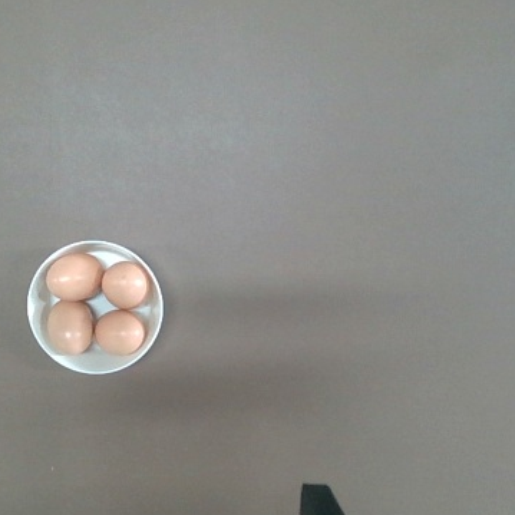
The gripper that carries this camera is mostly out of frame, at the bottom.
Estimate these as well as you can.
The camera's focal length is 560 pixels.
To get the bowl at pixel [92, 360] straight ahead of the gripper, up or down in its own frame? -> Down
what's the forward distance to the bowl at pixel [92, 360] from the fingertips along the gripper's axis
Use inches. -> 13.2 inches
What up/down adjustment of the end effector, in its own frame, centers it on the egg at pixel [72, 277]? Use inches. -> Up by 1.5 inches
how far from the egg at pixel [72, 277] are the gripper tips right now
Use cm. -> 33.3 centimeters
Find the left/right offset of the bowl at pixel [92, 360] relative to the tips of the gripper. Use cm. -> Left by 6.5 centimeters
